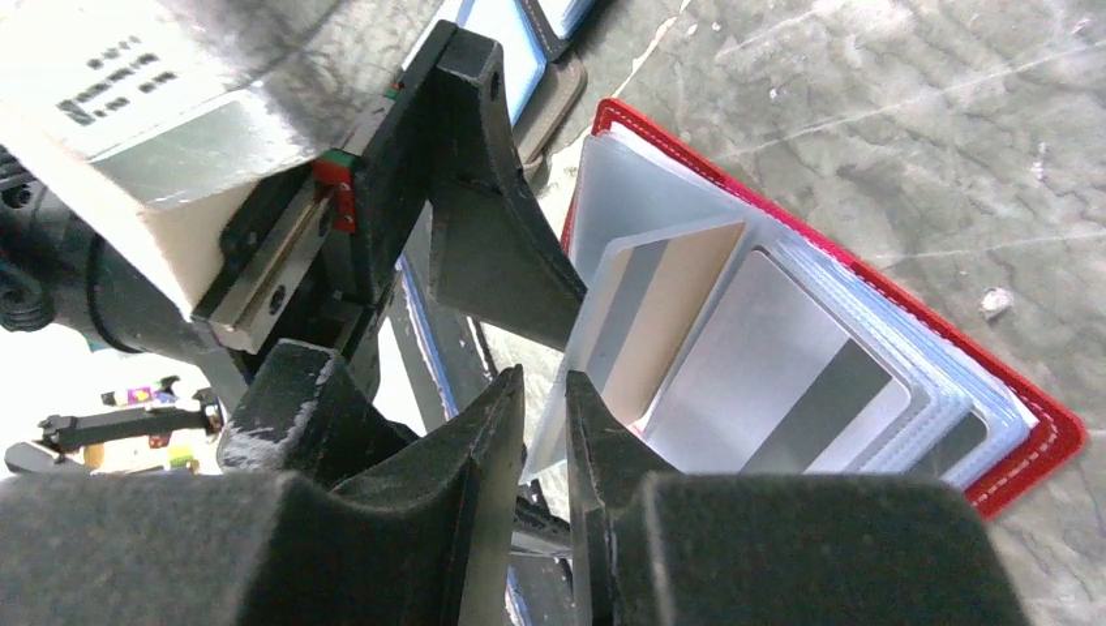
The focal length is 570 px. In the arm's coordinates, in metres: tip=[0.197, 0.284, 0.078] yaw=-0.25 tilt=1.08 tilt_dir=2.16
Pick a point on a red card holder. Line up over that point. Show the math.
Red card holder: at (1054, 444)
Where the gripper would land: (663, 350)
Gap right in the image ≈ 0.090 m
Gap up in the image ≈ -0.002 m
Image right, in the arm's axes = (cos(yaw), sin(yaw)) = (cos(-0.25), sin(-0.25)) = (0.969, -0.247)
Image up, in the arm's axes = (-sin(yaw), cos(yaw)) = (0.247, 0.969)
Move = gap right × image right + gap up × image up = 0.090 × (0.969, -0.247) + (-0.002) × (0.247, 0.969) = (0.087, -0.024) m
Goal = tip + move = (0.197, 0.284) + (0.087, -0.024) = (0.284, 0.260) m
Length of the move = √(0.087² + (-0.024)²) = 0.090 m
Lined up before moving (within 0.02 m)? 0.090 ≥ 0.02, so no
